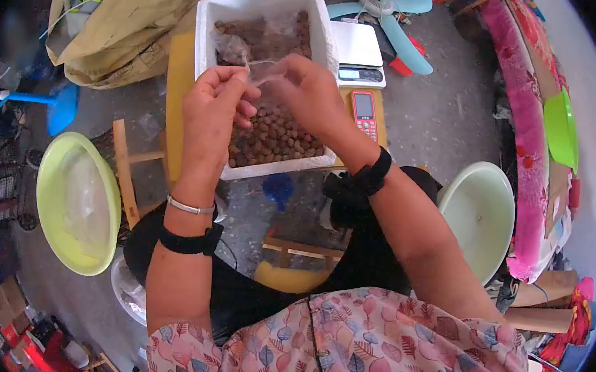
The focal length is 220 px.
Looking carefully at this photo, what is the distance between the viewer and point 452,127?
2.912 ft

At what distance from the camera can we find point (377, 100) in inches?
18.78

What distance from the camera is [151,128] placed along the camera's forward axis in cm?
67.7

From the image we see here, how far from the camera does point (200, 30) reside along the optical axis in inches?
9.99

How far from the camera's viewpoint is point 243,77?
232 millimetres

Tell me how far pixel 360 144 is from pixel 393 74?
0.779m

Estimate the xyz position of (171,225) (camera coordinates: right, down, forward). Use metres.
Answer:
(-0.148, 0.045, 0.223)

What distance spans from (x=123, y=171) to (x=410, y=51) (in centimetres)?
97.4

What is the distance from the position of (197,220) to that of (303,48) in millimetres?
356

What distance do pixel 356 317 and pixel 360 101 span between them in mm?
441

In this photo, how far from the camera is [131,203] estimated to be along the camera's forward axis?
0.406 m

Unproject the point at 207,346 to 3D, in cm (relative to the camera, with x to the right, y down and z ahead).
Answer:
(-11.5, 20.4, 20.6)

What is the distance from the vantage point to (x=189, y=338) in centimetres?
19.7

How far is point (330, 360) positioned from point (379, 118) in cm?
48.6

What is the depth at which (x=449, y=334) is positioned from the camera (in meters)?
0.152

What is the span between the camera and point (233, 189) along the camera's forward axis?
76.0cm

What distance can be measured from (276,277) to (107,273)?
74.3 centimetres

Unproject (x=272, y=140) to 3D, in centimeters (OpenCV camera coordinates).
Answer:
(-4.9, -8.7, 41.4)
